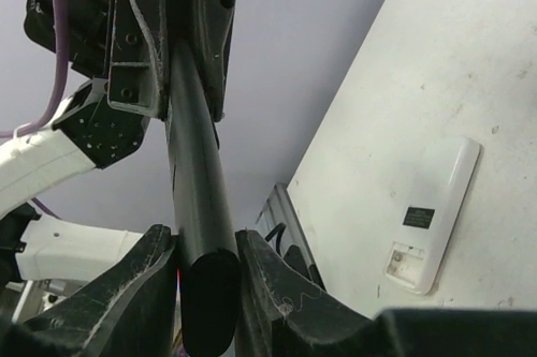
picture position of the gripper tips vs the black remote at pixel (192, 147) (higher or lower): Lower.
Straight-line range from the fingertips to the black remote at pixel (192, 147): 2.8 centimeters.
